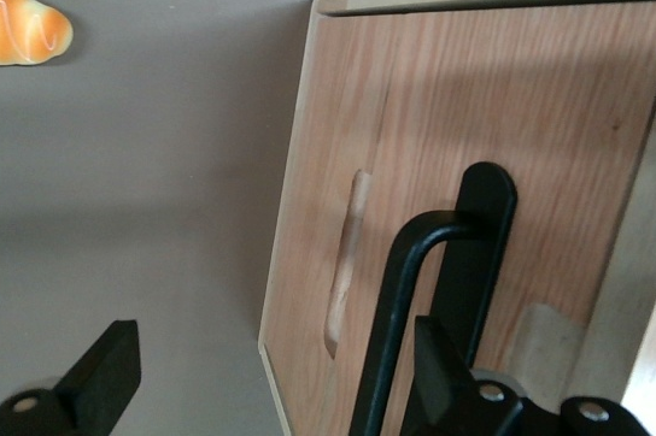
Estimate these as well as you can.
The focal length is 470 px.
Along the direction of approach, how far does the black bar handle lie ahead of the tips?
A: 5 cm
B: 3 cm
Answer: B
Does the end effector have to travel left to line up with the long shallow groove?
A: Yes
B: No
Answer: B
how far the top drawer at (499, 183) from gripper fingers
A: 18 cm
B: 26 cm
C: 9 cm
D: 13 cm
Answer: C
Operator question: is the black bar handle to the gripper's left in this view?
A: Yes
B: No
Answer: B
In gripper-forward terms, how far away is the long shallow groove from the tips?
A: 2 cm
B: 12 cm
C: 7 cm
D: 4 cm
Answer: B
